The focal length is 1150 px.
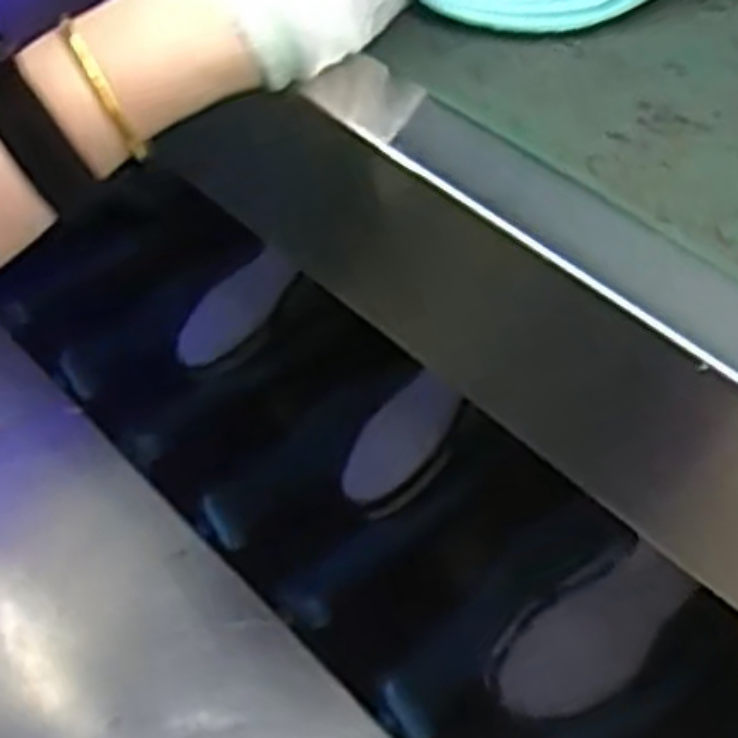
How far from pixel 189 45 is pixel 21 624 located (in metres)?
0.47

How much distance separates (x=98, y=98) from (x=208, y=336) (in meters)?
0.58

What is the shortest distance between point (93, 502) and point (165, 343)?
0.19 m

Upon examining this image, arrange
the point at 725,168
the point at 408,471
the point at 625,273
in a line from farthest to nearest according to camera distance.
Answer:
the point at 408,471 → the point at 725,168 → the point at 625,273

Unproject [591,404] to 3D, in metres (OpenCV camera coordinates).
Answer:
(0.161, 0.024, 0.860)

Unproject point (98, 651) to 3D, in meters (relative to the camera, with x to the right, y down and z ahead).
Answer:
(-0.171, 0.175, 0.743)

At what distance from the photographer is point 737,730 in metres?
0.72

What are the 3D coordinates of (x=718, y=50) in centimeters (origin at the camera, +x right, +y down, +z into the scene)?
(14.9, -13.6, 48.8)

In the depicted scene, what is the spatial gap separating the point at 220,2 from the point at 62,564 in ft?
1.55

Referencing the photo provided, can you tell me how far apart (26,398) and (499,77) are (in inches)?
20.71

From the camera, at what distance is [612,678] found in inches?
30.21

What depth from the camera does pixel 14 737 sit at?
706 millimetres

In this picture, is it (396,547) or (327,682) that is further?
(396,547)

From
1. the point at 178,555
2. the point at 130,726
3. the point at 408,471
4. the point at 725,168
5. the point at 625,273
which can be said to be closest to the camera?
the point at 625,273

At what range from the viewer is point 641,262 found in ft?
1.26

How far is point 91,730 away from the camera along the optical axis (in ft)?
2.32

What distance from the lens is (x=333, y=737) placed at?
71.1 centimetres

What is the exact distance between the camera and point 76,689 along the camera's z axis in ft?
2.38

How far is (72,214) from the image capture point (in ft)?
3.42

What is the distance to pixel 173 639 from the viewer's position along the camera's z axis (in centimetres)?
74.4

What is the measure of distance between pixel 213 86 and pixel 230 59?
0.01 metres

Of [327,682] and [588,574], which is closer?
[327,682]
